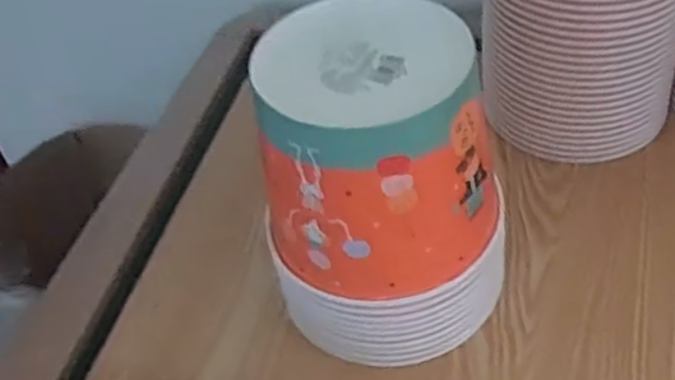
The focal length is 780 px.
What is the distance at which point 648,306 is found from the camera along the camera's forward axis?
524 millimetres

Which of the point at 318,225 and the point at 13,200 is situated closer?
the point at 318,225

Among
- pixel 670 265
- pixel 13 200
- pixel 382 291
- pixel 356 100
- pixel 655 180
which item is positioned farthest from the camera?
pixel 13 200

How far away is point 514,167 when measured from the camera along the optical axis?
0.652 m

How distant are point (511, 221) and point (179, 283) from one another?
0.263 m

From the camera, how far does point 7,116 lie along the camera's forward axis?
119.1cm

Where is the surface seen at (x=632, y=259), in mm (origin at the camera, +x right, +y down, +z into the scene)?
(213, 51, 550)

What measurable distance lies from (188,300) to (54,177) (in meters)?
0.554

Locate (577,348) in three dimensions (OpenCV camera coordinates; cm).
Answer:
(16.4, 10.9, 52.5)

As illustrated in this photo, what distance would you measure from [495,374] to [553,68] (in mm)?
243

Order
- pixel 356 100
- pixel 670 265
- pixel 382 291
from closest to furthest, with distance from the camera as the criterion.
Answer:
pixel 356 100, pixel 382 291, pixel 670 265

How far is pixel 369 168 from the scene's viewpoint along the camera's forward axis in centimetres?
42.5

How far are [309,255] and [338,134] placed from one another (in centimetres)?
9.8

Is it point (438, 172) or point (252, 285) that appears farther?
point (252, 285)

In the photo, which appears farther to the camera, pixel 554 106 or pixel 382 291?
pixel 554 106

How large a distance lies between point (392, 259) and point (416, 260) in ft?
0.052

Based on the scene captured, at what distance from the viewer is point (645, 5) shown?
53.6 cm

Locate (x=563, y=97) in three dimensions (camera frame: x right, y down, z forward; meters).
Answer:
(0.182, -0.074, 0.613)

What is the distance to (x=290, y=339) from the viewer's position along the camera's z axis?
0.571 metres

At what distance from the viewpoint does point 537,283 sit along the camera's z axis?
0.567m

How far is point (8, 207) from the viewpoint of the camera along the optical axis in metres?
1.055

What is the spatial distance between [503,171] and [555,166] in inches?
1.74

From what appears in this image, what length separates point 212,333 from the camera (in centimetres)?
58.3
